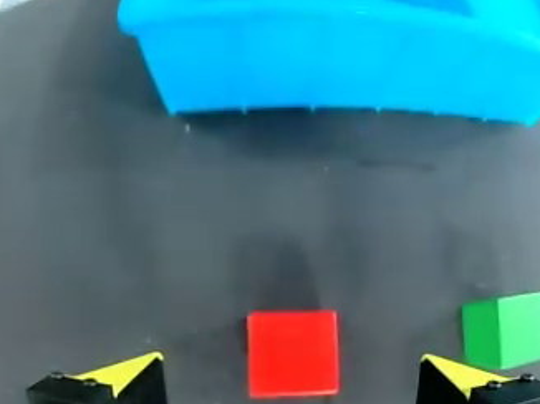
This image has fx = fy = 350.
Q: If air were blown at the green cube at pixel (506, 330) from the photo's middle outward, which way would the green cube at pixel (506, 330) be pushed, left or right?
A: Right
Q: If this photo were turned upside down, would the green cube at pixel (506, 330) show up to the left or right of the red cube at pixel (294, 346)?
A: Left
